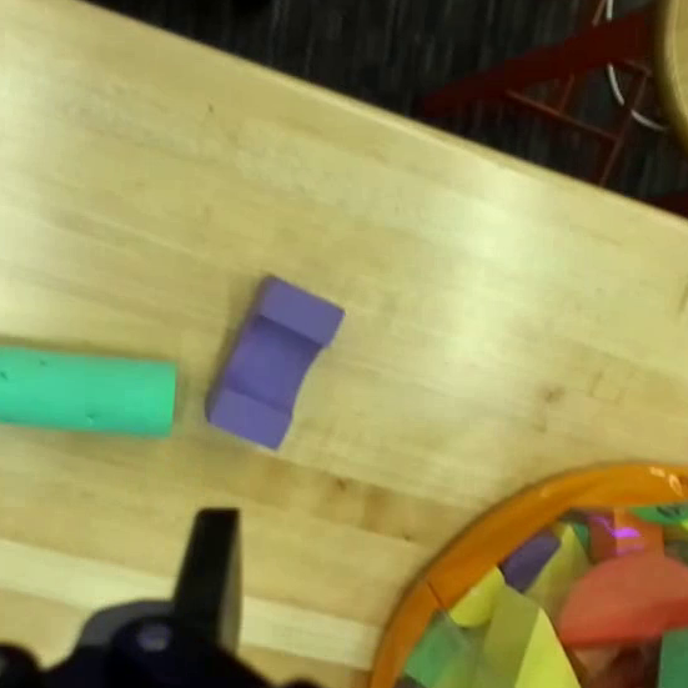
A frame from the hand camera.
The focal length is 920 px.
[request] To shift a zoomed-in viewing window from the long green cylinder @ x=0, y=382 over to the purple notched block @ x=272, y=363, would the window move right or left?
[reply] right
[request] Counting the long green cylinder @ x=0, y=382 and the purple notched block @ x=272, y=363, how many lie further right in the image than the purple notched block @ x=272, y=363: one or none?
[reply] none
